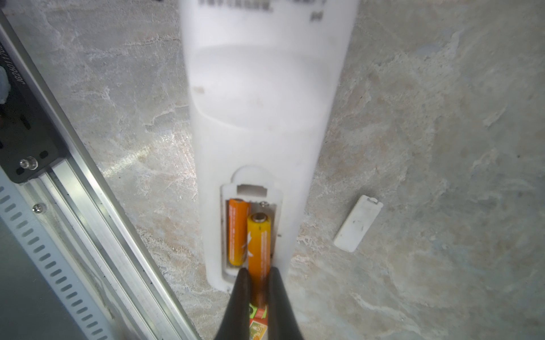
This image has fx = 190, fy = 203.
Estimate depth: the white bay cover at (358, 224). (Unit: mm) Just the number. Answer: 197
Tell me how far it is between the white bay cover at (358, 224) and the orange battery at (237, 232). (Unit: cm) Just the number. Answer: 16
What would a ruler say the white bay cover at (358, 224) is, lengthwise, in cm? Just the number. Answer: 6
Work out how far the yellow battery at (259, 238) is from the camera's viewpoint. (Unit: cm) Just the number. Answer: 8
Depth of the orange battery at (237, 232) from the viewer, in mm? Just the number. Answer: 88
